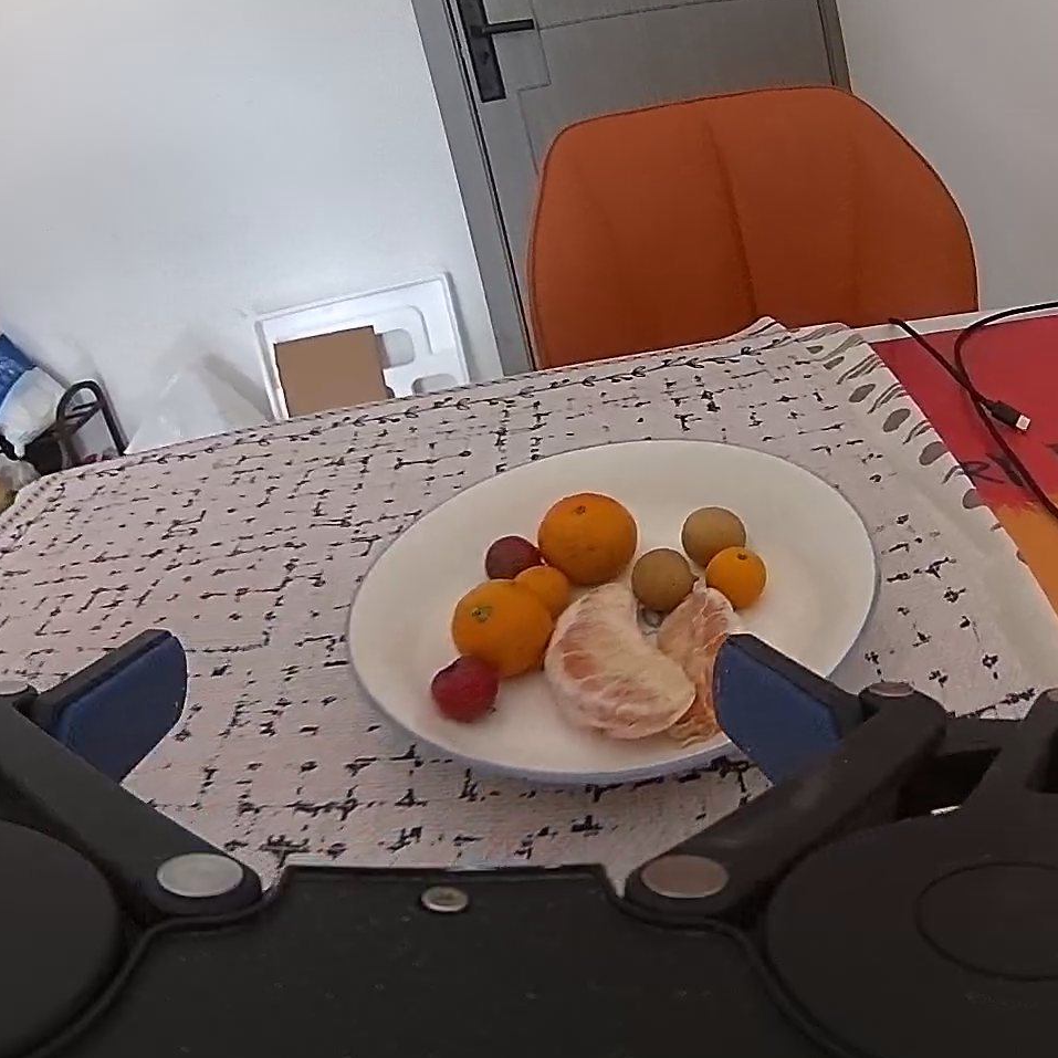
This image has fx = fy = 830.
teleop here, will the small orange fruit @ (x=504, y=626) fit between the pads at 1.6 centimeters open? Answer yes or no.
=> No
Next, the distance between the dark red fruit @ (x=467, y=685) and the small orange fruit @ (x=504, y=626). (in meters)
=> Approx. 0.03 meters
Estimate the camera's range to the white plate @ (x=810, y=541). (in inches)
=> Approx. 12 inches
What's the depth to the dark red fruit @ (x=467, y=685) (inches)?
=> Approx. 11 inches
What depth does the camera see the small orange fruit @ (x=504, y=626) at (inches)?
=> Approx. 12 inches
